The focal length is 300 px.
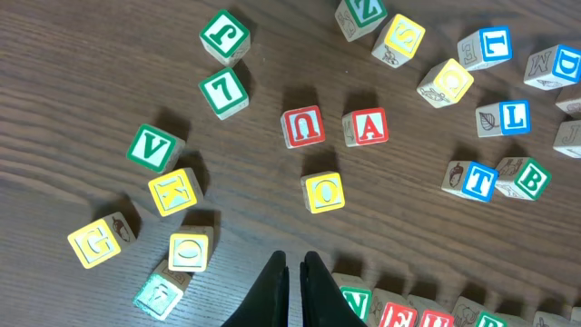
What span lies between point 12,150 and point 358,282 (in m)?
0.318

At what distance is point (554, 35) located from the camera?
30.5 centimetres

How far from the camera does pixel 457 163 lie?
0.279 meters

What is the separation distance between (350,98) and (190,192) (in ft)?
0.546

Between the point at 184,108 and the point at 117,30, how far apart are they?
8.8 cm

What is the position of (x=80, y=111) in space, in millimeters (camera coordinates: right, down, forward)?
(-182, -45, 250)

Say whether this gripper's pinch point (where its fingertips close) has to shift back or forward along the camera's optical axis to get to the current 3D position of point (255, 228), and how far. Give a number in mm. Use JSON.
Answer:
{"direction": "forward", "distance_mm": 175}

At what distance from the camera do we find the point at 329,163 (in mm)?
278

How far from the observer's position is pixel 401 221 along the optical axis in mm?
287

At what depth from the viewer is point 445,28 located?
0.953 feet

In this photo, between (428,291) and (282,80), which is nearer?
(282,80)

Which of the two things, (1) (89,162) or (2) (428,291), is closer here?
(1) (89,162)

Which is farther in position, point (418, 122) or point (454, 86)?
point (418, 122)

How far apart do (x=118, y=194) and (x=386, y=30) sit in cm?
27.5

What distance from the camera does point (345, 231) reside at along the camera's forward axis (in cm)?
28.0

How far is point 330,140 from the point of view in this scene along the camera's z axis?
0.910 ft

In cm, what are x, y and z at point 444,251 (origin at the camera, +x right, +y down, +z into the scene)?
(15.2, 8.7, 29.3)

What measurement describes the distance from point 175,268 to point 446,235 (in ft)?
0.832

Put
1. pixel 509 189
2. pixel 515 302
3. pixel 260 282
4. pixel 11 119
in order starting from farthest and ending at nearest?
pixel 515 302 > pixel 509 189 > pixel 11 119 > pixel 260 282

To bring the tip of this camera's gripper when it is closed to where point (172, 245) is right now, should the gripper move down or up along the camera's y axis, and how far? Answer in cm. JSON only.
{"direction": "down", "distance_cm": 3.1}

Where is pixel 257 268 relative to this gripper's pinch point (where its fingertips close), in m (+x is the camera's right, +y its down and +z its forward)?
(-0.031, 0.062, 0.176)

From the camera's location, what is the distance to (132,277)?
25.7cm

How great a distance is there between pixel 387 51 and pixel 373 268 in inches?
7.97

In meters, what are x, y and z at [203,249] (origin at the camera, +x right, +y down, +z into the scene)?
(-0.071, 0.068, 0.235)

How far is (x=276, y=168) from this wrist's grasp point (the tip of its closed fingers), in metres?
0.179

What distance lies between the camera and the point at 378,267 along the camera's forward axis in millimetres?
285

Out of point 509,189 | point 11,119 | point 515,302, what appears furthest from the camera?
point 515,302
